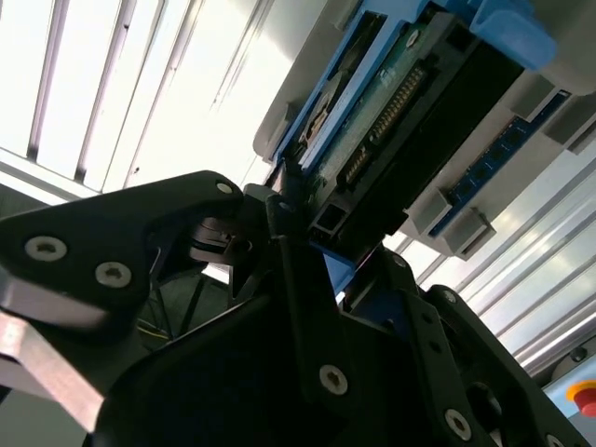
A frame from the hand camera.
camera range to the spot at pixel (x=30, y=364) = 6 cm
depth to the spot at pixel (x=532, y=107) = 26 cm
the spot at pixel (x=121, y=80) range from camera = 27 cm
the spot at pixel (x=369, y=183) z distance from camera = 11 cm
